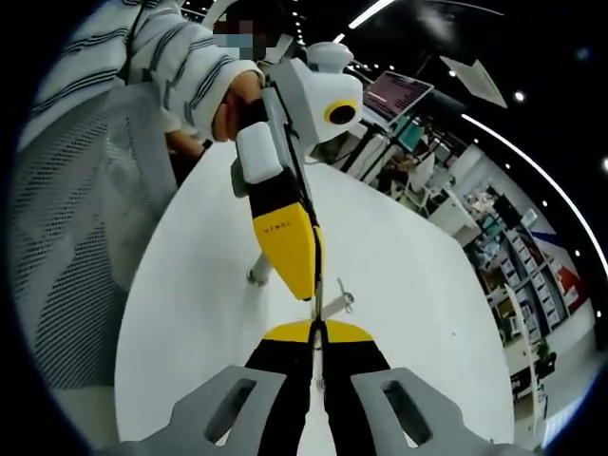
The z-distance from the camera to the cotter pin at [339, 300] is 7.7 in.
The scene depth at the spot at [341, 241] is 13.9 in.
The direct distance between the spot at [425, 263] and the cotter pin at [339, 300] works out to 15.8 in.
The distance from the camera to the spot at [389, 375] is 2.1 in.
Between the spot at [374, 332] and the spot at [451, 99], the lens is nearest to the spot at [374, 332].
Along the optical axis, the spot at [464, 187] is offset behind the spot at [354, 165] by 87.9 in.
Straight-line distance, the spot at [464, 187] to the spot at [374, 332]: 227.1 in.
